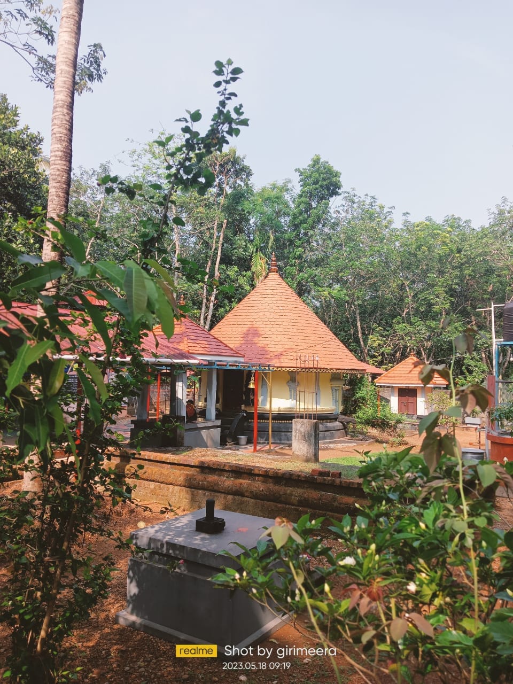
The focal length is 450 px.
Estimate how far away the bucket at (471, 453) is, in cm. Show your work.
Endpoints: (461, 454), (485, 455)
Real size ≈ 39.0 cm
Size in the image = sqrt((485 - 461)^2 + (455 - 454)^2) = 24 px
Depth = focal length * real size / size in the image = 450 * 39.0 / 24 = 731.2 cm
